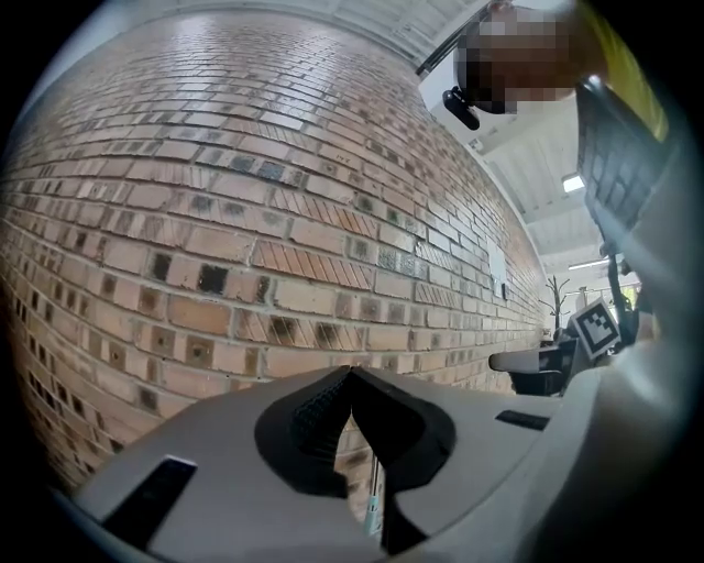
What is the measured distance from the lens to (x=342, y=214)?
0.350m

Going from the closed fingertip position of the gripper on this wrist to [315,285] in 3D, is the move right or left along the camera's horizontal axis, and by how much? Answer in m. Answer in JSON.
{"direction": "left", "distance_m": 0.078}

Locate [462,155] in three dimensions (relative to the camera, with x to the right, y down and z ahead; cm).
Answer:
(70.1, -80.3, 79.5)

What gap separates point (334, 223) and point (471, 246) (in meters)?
0.581

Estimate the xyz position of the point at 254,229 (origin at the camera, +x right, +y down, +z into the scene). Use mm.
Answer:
(-177, -94, 268)

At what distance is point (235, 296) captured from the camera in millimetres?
242

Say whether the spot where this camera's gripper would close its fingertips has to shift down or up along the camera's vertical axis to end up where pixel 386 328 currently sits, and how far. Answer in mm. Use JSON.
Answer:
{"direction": "down", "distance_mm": 52}

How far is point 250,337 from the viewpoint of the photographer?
0.242m

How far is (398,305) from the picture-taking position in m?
0.381

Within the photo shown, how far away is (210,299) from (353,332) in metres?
0.265

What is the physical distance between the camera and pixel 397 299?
38.6 cm

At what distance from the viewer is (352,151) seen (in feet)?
1.294

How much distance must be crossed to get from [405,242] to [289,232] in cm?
28.6

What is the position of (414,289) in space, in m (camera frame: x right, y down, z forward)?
(0.158, 0.022, 0.412)

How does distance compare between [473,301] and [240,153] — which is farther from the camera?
[473,301]

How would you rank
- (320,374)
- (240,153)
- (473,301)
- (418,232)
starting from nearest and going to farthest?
(320,374) < (240,153) < (418,232) < (473,301)

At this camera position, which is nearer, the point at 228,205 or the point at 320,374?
the point at 320,374

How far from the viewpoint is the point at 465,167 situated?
2.494 ft

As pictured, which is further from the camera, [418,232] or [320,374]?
[418,232]

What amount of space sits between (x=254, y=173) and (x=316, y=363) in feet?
1.301

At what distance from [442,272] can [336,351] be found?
389 millimetres

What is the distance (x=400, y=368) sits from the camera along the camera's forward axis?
1.182ft

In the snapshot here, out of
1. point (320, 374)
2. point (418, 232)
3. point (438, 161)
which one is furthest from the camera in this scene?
point (438, 161)

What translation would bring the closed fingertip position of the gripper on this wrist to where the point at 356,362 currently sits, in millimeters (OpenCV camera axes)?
(1, 112, 207)

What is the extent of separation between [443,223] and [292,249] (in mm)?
505

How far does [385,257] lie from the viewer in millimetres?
384

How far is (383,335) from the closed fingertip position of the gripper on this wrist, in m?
0.259
